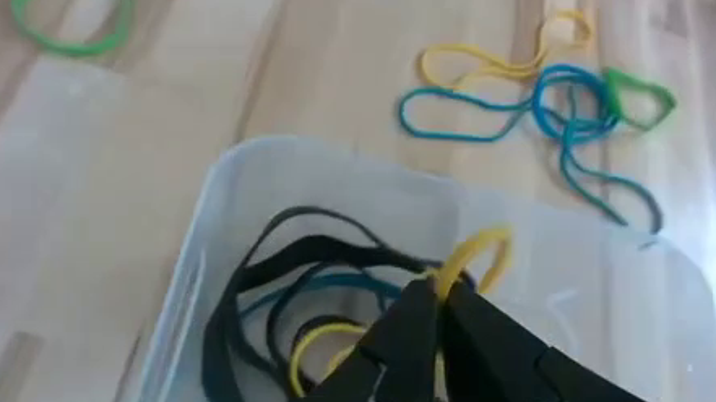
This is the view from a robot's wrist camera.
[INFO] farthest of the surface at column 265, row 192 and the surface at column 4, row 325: the surface at column 265, row 192
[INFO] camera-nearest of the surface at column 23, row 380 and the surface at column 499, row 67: the surface at column 23, row 380
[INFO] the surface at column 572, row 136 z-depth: 13 inches
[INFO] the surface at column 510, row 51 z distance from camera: 13 inches
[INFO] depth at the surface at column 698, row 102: 14 inches
